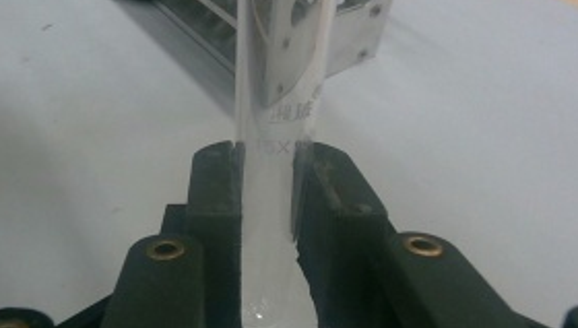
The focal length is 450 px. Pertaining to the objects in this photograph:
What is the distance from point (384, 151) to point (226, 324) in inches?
7.50

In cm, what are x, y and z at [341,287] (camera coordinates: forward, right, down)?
(8.1, 0.9, 2.2)

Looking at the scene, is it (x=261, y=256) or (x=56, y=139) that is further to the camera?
(x=56, y=139)

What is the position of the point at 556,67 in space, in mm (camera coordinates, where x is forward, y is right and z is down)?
(332, 180, -66)

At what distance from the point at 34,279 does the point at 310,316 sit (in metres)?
0.118

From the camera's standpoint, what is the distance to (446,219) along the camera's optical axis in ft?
0.749

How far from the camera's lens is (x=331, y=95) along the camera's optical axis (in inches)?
11.22

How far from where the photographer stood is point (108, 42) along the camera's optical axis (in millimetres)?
301

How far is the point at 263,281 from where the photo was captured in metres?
0.100

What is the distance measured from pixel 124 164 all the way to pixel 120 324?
0.186m

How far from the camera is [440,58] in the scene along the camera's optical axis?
1.068 ft

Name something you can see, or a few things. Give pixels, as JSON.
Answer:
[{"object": "clear glass test tube", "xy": [277, 93]}]

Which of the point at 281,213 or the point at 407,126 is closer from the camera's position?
the point at 281,213

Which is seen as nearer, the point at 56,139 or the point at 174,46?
the point at 56,139

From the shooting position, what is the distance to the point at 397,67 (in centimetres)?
31.4

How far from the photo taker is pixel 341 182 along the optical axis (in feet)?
0.287

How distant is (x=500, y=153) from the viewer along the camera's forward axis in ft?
0.872
